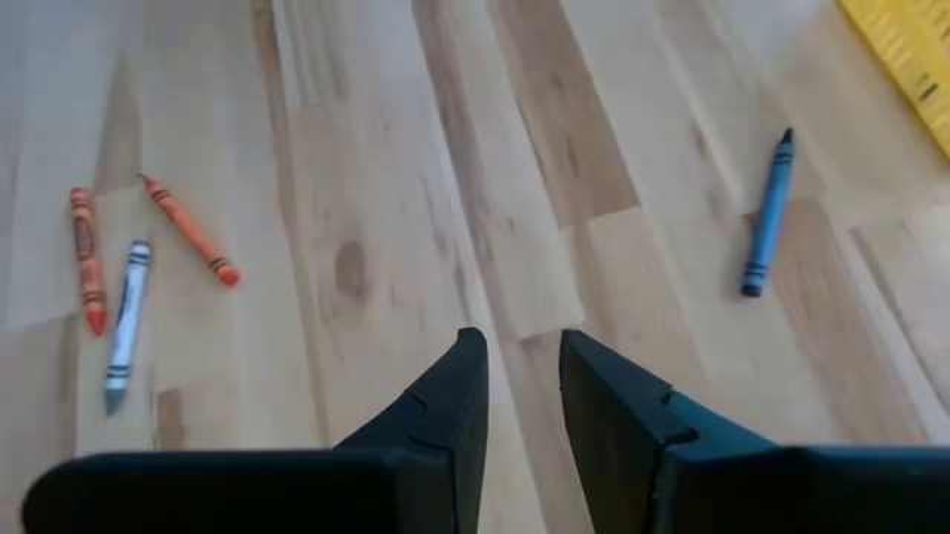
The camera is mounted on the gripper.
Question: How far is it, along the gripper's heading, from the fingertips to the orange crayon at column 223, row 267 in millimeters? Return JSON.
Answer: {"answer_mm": 143}

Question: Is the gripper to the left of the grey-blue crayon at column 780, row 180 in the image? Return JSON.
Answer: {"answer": true}

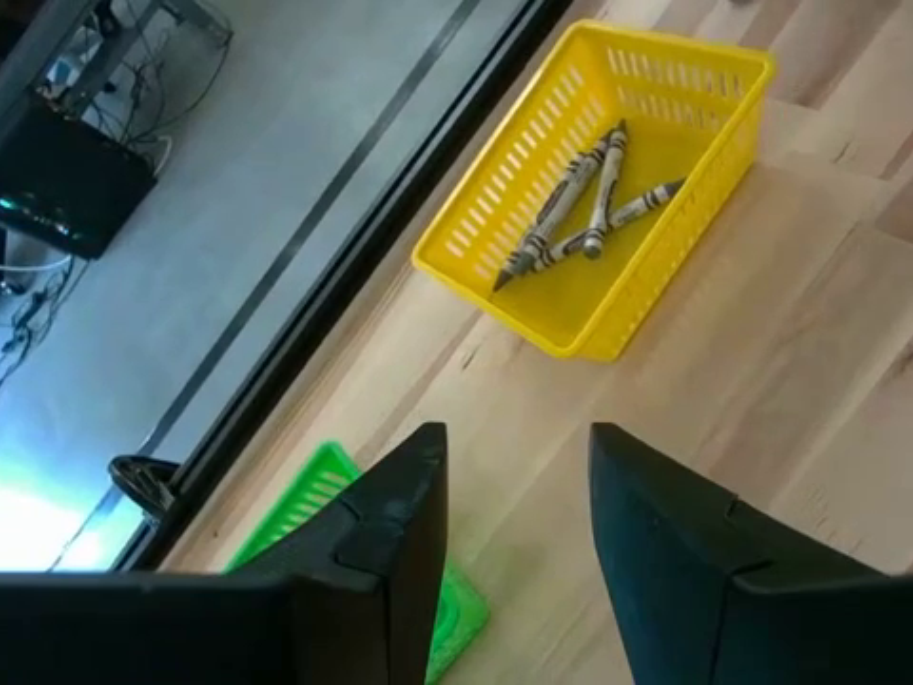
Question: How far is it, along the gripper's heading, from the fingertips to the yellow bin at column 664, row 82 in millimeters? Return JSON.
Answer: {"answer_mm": 229}

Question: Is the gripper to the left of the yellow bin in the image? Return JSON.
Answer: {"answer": true}

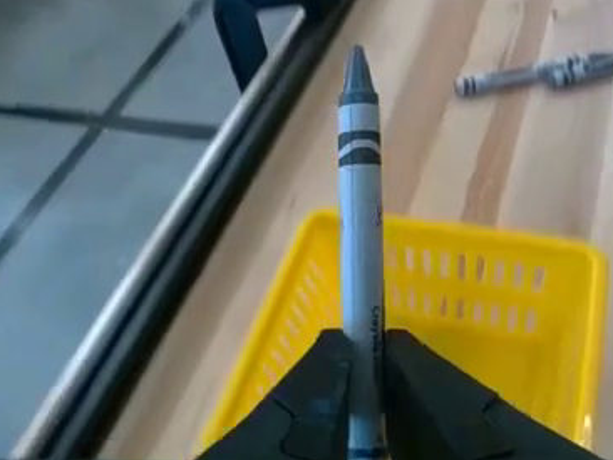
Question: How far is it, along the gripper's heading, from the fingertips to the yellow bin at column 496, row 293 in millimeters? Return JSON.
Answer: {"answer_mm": 102}

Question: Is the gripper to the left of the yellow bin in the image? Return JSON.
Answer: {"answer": true}

